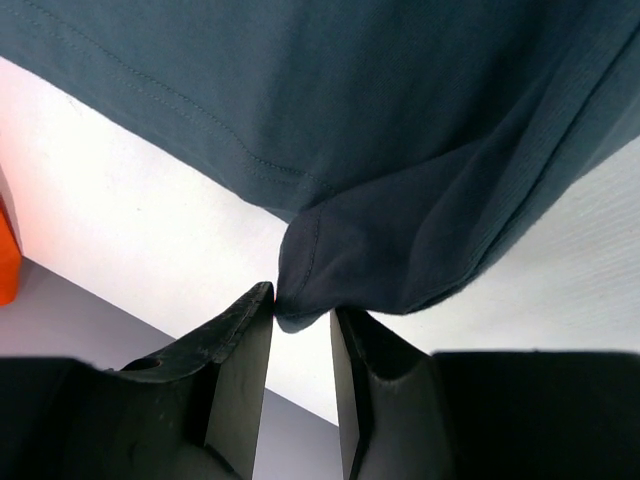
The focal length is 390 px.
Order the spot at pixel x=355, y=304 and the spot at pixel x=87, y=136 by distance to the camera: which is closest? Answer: The spot at pixel x=355, y=304.
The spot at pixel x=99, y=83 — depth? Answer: 144 mm.
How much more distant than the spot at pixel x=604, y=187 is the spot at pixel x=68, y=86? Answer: 33 mm.
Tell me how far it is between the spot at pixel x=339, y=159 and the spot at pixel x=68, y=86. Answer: 110 mm.
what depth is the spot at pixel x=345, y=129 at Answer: 129 mm.
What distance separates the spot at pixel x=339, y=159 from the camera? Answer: 139 mm.
